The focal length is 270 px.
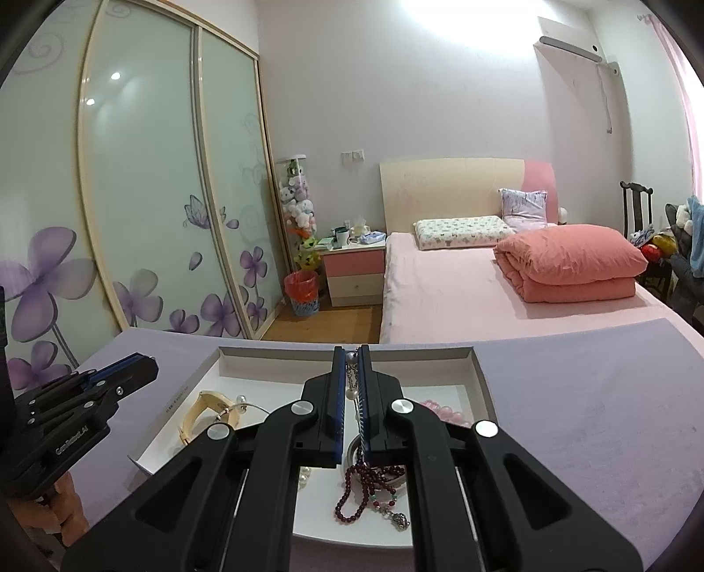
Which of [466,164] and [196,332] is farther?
[466,164]

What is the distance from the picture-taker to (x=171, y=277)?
1097mm

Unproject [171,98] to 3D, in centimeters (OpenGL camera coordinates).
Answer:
(-96.4, 100.0, -94.5)

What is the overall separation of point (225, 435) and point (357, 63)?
7.984ft

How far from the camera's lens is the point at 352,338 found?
1.701 m

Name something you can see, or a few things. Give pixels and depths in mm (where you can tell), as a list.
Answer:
- dark red bead string (368, 486)
- tray (478, 380): 241 mm
- cream bangle (207, 412)
- sliding wardrobe (154, 198): 971 mm
- thin pearl drop chain (351, 393)
- lilac table (594, 418)

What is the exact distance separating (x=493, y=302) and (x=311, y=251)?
4.719 ft

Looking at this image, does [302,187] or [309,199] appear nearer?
[302,187]

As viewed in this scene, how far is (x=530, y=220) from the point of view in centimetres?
167.1

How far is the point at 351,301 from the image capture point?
207.4 centimetres

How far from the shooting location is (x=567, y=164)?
1628 millimetres

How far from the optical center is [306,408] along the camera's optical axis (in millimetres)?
78

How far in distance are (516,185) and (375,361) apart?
2132 millimetres

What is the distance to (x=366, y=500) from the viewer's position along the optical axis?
161mm

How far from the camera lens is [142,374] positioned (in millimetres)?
139

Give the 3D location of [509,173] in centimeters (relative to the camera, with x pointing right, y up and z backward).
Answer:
(124.3, 88.8, -174.8)

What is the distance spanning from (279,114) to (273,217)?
91.5cm

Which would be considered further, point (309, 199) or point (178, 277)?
point (309, 199)
